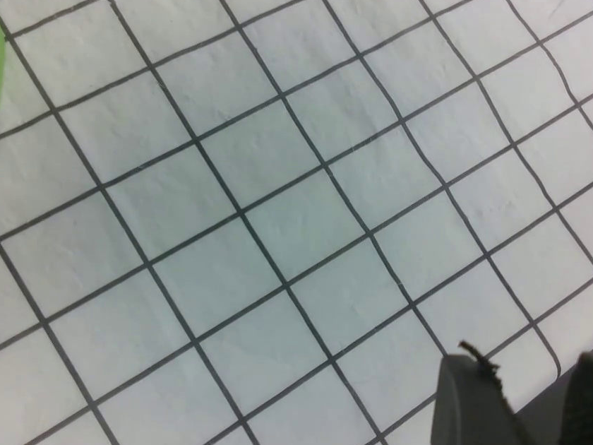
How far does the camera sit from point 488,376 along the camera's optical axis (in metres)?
0.105

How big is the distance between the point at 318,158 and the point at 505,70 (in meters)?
0.122

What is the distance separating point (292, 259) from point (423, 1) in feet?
0.537

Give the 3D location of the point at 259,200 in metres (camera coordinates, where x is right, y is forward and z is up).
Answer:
(-0.018, 0.304, 0.011)

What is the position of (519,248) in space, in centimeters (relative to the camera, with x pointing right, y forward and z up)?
(11.5, 33.3, -1.4)

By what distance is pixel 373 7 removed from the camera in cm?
34.5

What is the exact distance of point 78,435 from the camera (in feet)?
0.853

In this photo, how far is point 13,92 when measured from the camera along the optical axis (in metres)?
0.286

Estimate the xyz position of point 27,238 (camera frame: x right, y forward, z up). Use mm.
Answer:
(-116, 273, -7)

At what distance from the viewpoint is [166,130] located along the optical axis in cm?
30.0

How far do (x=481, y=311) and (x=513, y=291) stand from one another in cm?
2.2

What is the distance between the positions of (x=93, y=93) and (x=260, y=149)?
82mm

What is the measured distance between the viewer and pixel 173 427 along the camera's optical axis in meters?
0.270

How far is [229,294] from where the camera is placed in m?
0.290

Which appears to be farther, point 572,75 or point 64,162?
point 572,75

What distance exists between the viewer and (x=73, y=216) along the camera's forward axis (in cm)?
28.0

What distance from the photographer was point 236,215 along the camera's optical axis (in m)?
0.299

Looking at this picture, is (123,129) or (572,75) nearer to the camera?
(123,129)

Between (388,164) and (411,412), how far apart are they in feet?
0.400

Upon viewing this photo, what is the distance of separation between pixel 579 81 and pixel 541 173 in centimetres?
6.3
